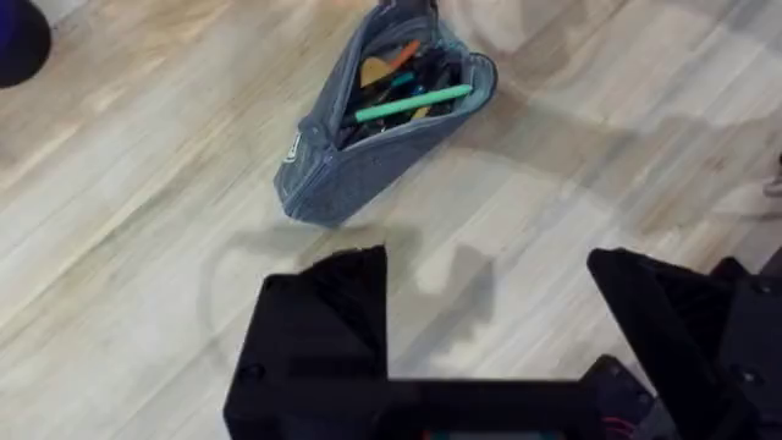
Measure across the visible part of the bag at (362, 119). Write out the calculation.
True size ≈ 22.7 cm
Opposite edges: (281, 198), (451, 34)
Apparent size = √((451 − 281)² + (198 − 34)²) = 236 px
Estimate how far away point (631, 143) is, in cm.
48.0
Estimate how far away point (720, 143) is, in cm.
49.2
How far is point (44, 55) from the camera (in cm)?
41.6
